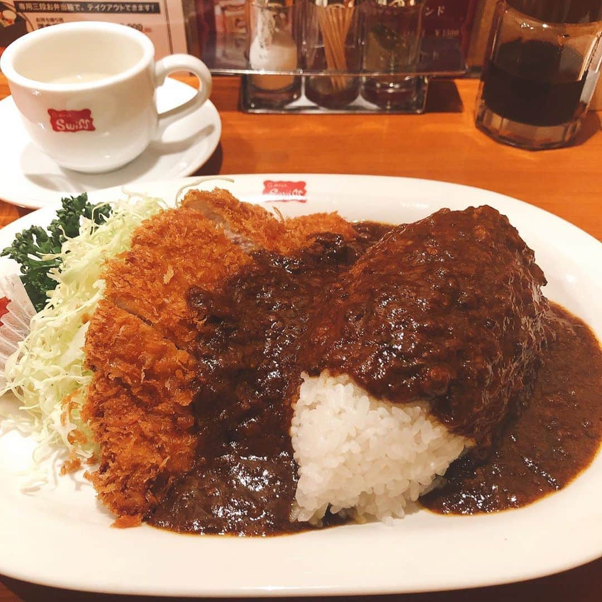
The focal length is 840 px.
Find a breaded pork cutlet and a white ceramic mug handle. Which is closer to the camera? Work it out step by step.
Breaded pork cutlet: at (165, 336), depth ≈ 36.7 cm
White ceramic mug handle: at (182, 66), depth ≈ 48.0 cm
Comparison: 36.7 < 48.0
Closer: breaded pork cutlet
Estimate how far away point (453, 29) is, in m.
0.550
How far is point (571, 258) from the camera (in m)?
0.415
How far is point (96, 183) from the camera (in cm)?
47.9
